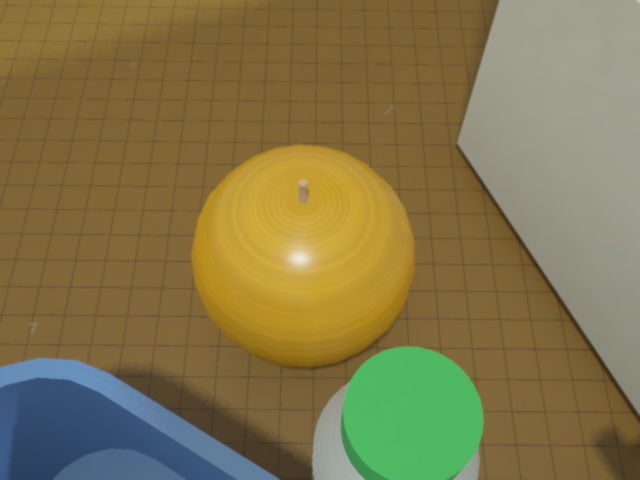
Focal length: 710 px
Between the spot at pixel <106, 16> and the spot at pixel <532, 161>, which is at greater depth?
The spot at pixel <106, 16>

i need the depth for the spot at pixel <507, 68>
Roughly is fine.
Around 26 centimetres

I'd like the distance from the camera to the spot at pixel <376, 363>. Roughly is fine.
Around 16 centimetres

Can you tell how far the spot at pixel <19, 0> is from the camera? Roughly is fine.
Around 37 centimetres

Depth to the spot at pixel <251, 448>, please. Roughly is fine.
Around 26 centimetres

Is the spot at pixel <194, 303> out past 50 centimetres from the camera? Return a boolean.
False

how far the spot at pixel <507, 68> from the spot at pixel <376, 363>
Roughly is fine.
Around 14 centimetres

